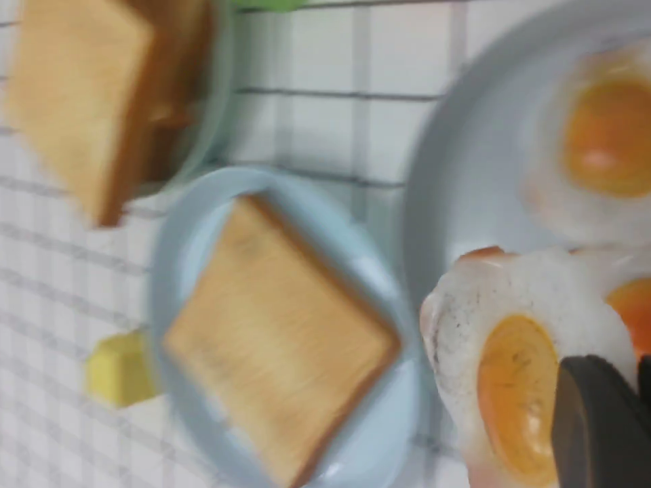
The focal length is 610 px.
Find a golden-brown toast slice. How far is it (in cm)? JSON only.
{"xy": [279, 339], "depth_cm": 30.2}
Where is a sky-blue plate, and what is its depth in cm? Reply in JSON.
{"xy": [363, 459], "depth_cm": 30.2}
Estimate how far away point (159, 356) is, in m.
0.365
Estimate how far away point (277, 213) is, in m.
0.308
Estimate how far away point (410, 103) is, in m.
0.263
